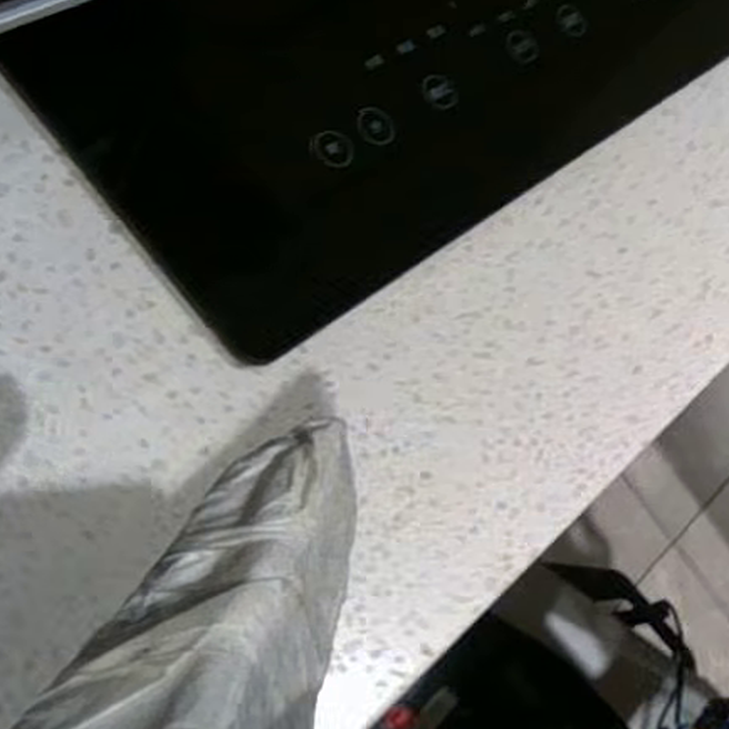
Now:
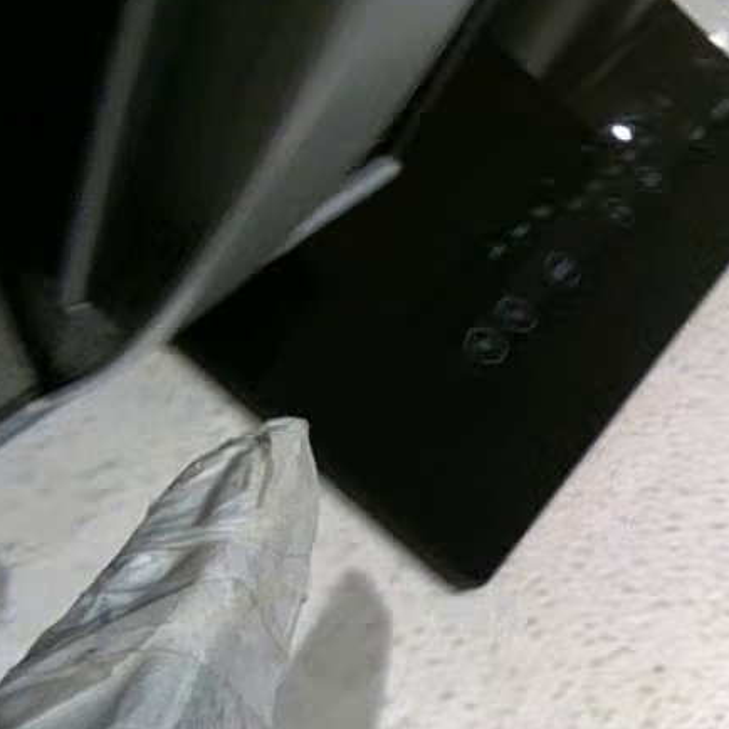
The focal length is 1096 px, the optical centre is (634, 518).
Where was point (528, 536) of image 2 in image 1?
[327, 331]
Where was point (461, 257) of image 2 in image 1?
[337, 61]
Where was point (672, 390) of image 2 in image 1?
[527, 229]
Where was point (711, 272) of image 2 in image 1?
[608, 125]
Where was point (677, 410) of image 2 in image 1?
[526, 249]
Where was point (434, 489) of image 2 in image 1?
[241, 270]
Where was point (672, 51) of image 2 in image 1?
out of view
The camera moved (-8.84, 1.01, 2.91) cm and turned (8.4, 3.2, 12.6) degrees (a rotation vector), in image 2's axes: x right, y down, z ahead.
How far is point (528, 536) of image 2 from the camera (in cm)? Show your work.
Match in image 1: (327, 331)
Lens distortion: small
Corrected for the turn = (327, 331) rotated by (-8.4, -3.2, -12.6) degrees = (247, 569)
Shift in x = 247 − 528 = -281 px
Pixels from centre = 247 − 634 = -387 px
Depth = (focal length × move right − pixels from centre × move ahead) / shift = (1096 × (-8.84) − (-387) × 2.91) / (-281) = (-9688.64 − (-1126.17)) / (-281) = -8562.47 / (-281) = 30.5 cm
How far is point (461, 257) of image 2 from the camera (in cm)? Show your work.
Match in image 1: (337, 61)
Lens distortion: small
Corrected for the turn = (337, 61) rotated by (-8.4, -3.2, -12.6) degrees = (212, 311)
Shift in x = 212 − 461 = -249 px
Pixels from centre = 212 − 634 = -422 px
Depth = (focal length × move right − pixels from centre × move ahead) / shift = (1096 × (-8.84) − (-422) × 2.91) / (-249) = (-9688.64 − (-1228.02)) / (-249) = -8460.62 / (-249) = 34.0 cm
